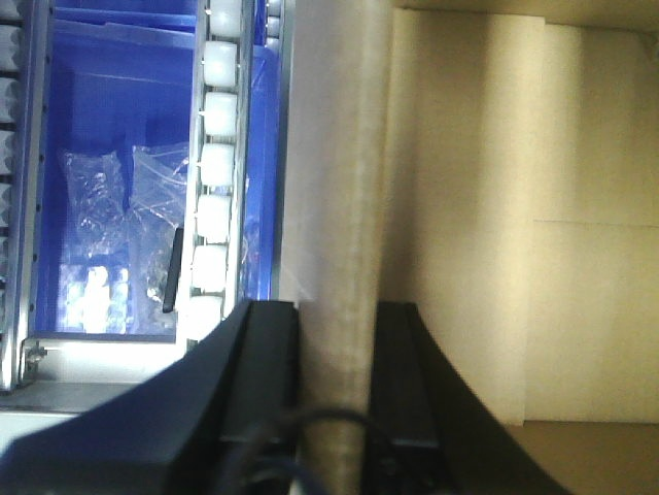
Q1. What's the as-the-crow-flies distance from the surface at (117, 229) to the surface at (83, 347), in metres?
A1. 0.484 m

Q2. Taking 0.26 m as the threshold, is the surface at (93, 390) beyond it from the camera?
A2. yes

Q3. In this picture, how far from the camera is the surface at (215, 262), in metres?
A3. 0.374 m

